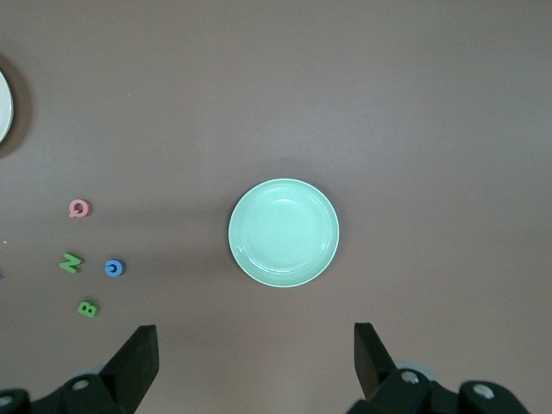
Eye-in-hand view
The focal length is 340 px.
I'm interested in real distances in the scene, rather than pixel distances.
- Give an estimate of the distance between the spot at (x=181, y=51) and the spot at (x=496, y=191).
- 629 millimetres
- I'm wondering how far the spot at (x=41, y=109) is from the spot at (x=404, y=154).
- 650 millimetres
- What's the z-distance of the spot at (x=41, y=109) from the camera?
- 579 millimetres
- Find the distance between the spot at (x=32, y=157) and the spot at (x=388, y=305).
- 709 millimetres
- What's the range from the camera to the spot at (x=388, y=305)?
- 641 millimetres
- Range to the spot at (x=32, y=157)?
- 588 millimetres
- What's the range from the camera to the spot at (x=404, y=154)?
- 609 millimetres
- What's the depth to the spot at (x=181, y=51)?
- 576 millimetres
